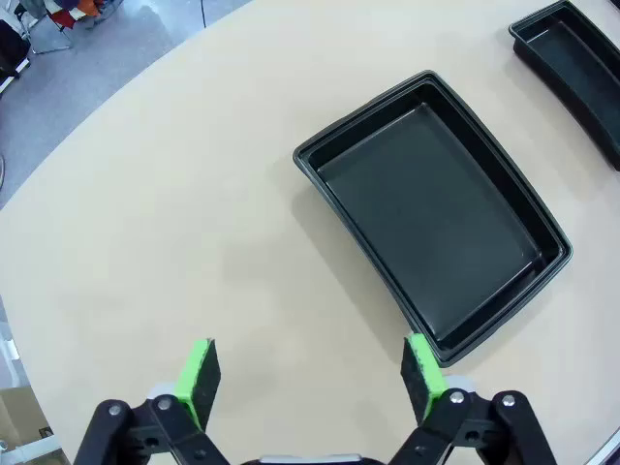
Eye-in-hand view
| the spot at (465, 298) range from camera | 24.7 cm |
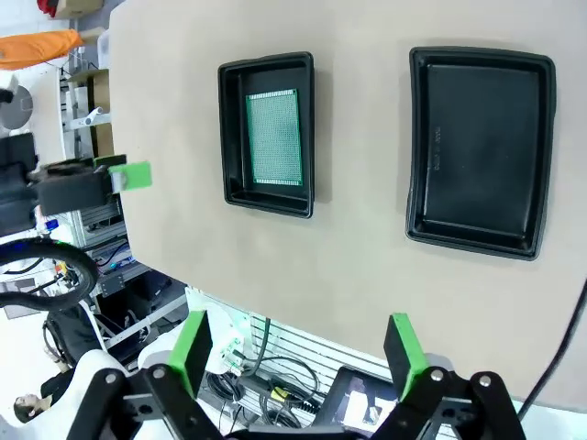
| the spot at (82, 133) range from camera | 177.7 cm |
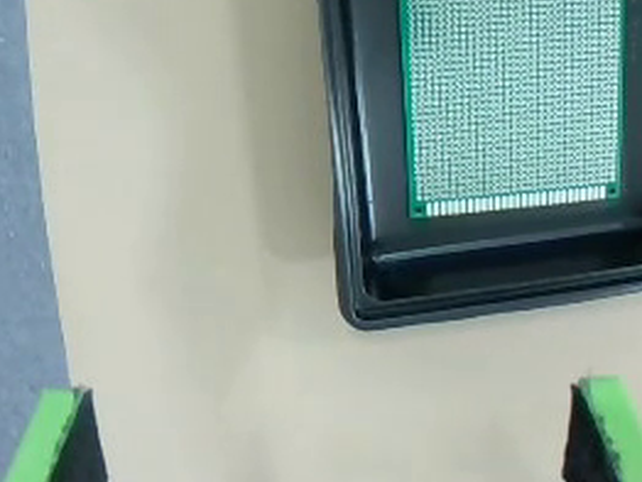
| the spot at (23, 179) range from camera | 123.4 cm |
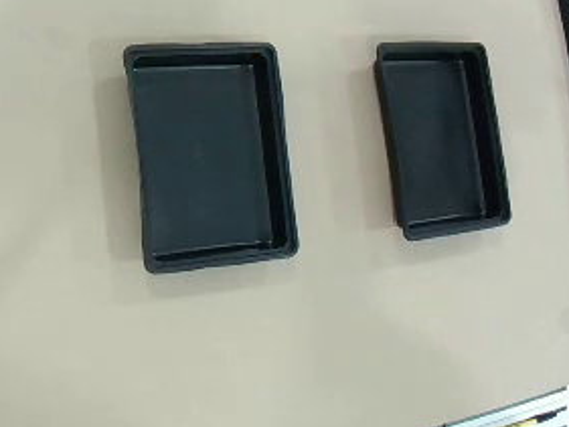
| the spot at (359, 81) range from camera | 70.8 cm |
